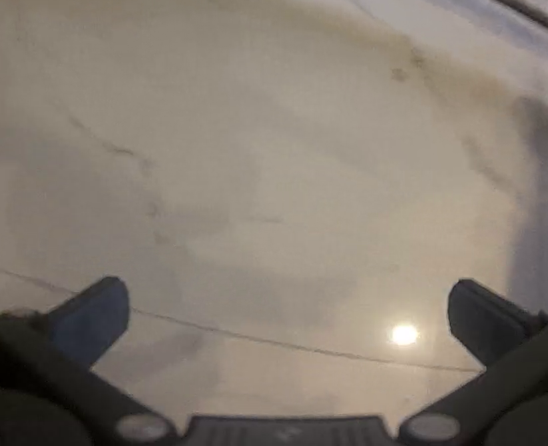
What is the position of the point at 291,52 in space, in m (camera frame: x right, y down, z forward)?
(0.014, -0.136, 0.382)

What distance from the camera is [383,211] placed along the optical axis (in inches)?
15.22

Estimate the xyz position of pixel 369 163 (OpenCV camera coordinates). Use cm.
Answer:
(7.7, -4.7, 39.0)

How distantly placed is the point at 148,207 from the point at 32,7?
178 mm

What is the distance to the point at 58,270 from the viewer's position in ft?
0.977

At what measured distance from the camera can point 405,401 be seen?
36.4cm

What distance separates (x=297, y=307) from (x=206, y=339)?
0.223 ft

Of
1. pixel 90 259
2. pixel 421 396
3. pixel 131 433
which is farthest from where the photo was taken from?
pixel 421 396

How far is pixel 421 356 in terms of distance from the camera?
0.376 meters

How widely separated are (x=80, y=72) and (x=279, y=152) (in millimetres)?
157

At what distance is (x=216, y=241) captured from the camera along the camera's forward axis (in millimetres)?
336

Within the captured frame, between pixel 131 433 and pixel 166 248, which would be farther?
pixel 166 248

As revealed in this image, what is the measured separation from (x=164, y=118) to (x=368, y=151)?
6.43 inches

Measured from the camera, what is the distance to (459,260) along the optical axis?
1.327ft

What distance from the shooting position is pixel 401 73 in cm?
41.8

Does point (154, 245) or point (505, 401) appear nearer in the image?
point (505, 401)

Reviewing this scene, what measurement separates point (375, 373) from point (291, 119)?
0.668ft

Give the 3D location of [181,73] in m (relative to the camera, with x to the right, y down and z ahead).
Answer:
(-0.068, -0.108, 0.347)

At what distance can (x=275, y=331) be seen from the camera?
34.0cm

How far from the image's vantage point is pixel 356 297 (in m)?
0.365

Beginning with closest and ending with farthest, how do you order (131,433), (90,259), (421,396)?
(131,433)
(90,259)
(421,396)

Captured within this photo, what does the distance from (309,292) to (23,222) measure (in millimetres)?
203

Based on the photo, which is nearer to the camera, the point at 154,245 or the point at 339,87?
the point at 154,245
